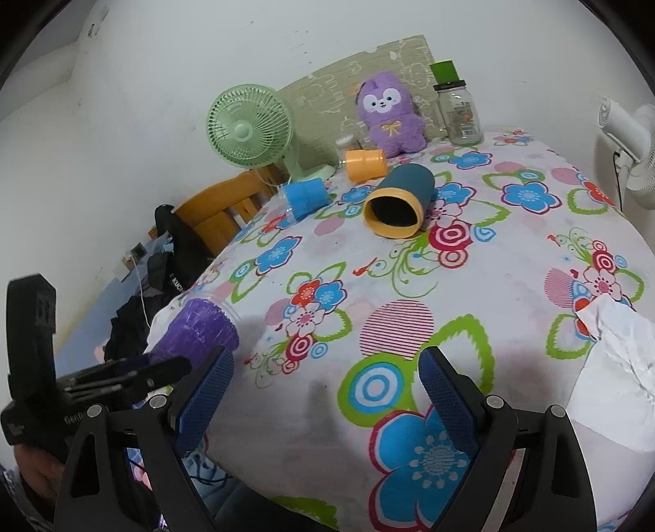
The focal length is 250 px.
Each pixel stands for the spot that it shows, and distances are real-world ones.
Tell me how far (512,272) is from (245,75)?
816 millimetres

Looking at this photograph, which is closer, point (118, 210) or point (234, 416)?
point (234, 416)

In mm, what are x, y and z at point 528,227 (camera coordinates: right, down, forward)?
(201, -53, 186)

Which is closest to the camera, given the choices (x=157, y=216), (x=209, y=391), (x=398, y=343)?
(x=209, y=391)

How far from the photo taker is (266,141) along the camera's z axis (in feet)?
1.64

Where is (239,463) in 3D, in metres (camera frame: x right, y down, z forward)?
(-0.065, 0.138, 0.146)

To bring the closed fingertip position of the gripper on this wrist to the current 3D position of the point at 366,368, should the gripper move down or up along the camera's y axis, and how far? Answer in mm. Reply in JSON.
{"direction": "down", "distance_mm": 26}

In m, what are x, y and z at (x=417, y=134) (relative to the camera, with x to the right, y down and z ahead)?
(0.206, -0.326, 0.469)

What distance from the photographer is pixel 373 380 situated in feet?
0.53

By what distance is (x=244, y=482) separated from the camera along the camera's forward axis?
0.14 meters

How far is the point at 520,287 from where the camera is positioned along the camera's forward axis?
15.1 centimetres

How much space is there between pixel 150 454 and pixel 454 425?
98mm

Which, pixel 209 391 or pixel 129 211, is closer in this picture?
pixel 209 391

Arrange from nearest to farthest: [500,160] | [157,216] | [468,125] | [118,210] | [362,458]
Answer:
[362,458], [500,160], [468,125], [157,216], [118,210]

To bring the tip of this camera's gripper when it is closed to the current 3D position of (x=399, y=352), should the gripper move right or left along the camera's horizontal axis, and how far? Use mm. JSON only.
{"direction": "right", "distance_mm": 52}

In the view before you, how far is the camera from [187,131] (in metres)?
0.72

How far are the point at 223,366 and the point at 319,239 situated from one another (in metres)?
0.28

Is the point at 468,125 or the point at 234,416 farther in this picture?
the point at 468,125

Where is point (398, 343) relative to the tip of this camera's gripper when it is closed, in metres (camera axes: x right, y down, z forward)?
(0.052, 0.009, 0.046)

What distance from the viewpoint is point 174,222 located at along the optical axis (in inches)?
36.74

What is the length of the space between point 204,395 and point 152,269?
1.17 metres

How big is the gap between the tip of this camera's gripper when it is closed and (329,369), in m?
0.06

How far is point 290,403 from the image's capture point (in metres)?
0.17

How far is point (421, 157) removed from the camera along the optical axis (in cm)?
45.0

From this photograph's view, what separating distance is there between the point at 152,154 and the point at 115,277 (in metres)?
0.69

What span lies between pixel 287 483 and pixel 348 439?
0.170ft

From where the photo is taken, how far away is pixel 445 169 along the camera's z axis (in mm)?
362
